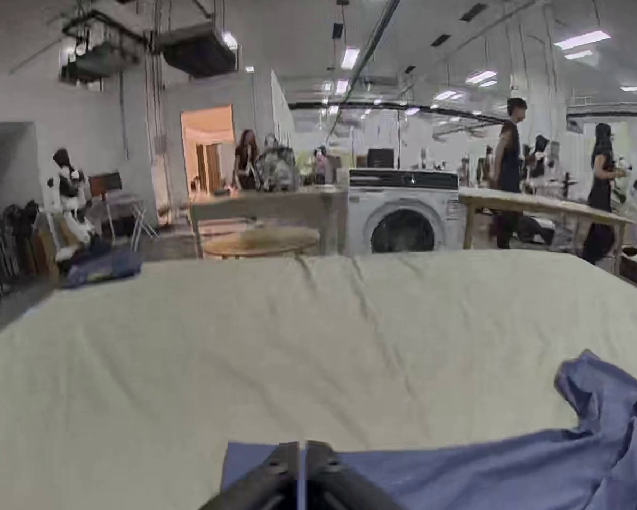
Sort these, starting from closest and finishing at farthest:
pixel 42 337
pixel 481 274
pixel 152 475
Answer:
1. pixel 152 475
2. pixel 42 337
3. pixel 481 274

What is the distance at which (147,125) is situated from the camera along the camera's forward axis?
200.61 inches

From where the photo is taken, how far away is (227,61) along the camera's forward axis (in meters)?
5.140

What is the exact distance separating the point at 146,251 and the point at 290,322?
4.065m

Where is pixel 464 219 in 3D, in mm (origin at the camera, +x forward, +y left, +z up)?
(1583, -806, 220)

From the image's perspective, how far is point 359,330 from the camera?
0.517 meters

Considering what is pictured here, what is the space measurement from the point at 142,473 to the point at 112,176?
5.871 meters

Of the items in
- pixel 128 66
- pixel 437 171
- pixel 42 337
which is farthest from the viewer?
pixel 128 66

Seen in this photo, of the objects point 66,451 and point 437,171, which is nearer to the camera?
point 66,451

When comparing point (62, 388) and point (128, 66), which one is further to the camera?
point (128, 66)

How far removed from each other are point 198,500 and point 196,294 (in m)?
0.535

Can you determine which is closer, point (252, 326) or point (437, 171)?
point (252, 326)

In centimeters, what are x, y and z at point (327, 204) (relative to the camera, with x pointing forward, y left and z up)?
(162.2, -4.7, 27.4)

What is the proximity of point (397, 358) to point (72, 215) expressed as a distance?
3883 millimetres

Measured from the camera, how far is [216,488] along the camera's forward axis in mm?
220

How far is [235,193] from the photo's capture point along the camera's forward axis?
5.831ft

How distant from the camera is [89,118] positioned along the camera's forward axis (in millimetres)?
4275

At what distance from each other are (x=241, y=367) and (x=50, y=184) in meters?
3.710

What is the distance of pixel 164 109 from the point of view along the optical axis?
18.501 ft

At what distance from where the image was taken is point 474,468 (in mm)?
238

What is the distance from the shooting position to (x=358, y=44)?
20.322 feet

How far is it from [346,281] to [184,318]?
15.37 inches

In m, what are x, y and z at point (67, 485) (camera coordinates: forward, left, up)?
(0.182, 0.273, -0.236)
